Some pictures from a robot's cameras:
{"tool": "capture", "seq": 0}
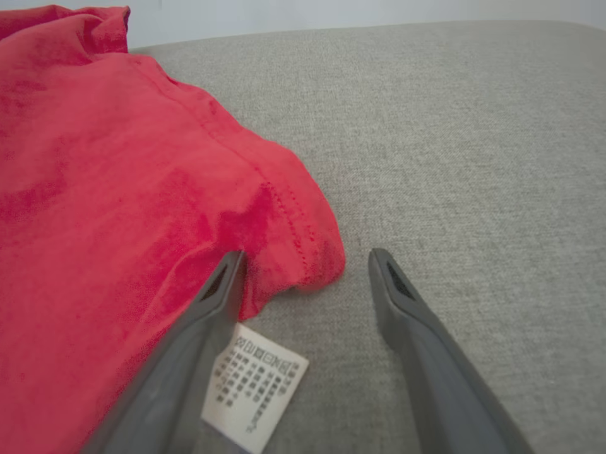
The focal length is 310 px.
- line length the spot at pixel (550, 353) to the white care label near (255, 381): 85 mm
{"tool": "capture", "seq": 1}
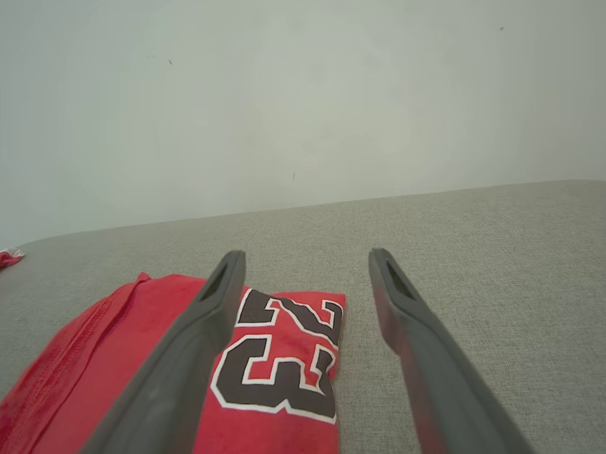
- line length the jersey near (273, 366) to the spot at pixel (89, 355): 134 mm
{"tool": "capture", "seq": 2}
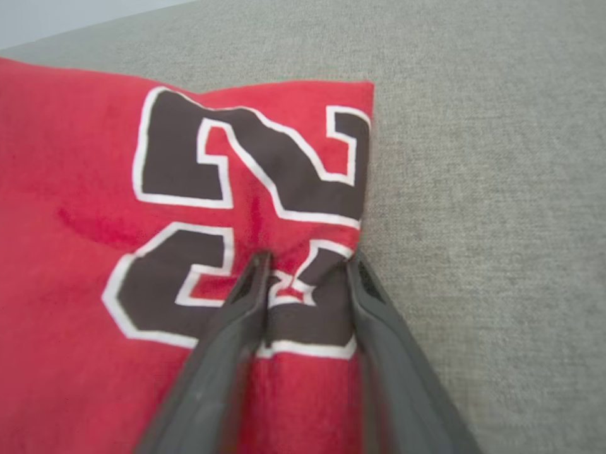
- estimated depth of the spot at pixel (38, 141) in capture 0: 144 mm
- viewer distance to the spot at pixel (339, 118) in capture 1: 586 mm
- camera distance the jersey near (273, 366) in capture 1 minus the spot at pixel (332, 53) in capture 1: -367 mm
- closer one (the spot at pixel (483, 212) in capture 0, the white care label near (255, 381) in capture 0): the white care label near (255, 381) in capture 0
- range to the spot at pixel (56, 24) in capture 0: 201 mm
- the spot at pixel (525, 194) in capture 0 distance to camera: 119 mm
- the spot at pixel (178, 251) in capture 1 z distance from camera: 391 mm
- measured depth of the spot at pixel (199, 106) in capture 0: 165 mm
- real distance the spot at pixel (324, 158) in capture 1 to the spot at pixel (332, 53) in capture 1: 177 mm
